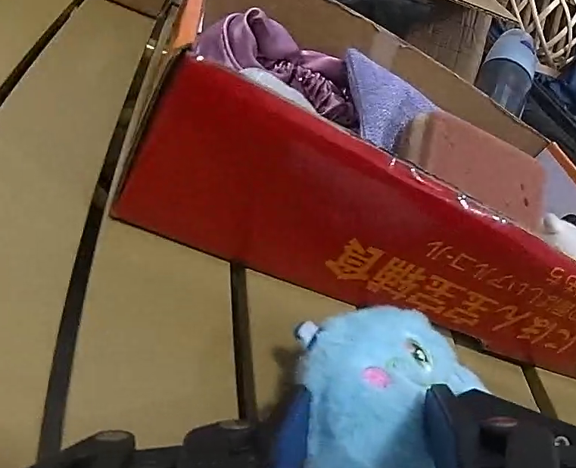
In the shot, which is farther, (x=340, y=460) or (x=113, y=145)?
(x=113, y=145)

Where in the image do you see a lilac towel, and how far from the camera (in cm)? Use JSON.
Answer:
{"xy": [386, 106], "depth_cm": 30.2}

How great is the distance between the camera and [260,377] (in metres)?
0.185

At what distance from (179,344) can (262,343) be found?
3.2cm

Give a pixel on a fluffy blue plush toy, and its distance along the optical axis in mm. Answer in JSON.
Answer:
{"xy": [375, 363], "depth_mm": 157}

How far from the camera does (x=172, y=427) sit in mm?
154

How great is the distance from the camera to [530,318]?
0.841 feet

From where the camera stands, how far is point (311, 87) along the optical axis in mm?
331

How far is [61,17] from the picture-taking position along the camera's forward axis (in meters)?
0.310

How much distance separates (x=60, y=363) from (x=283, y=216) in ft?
0.312

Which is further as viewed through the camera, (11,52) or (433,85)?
(433,85)

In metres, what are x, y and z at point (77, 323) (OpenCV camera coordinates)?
(-0.068, 0.027, 0.170)

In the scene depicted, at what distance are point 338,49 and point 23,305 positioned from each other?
1.006 ft

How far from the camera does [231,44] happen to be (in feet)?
0.991

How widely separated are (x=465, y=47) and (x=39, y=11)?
1.650ft

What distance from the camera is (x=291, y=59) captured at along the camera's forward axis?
0.329 metres

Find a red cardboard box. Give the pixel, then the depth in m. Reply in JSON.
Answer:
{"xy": [299, 219], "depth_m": 0.209}

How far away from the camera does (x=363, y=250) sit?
8.67 inches

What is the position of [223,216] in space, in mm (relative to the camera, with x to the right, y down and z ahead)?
(-24, -7, 206)

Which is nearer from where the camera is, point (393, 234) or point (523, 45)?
point (393, 234)
